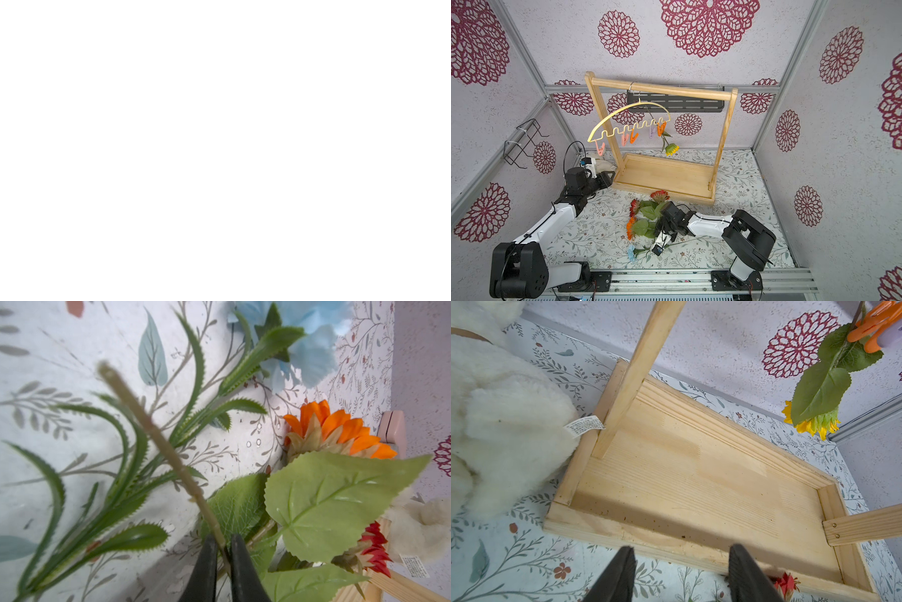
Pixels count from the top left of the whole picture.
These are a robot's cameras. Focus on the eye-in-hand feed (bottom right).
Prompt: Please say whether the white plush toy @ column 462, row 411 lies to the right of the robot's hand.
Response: no

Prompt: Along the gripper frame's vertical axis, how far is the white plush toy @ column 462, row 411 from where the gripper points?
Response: up: 38 millimetres

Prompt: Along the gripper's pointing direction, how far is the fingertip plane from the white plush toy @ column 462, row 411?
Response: 69 millimetres

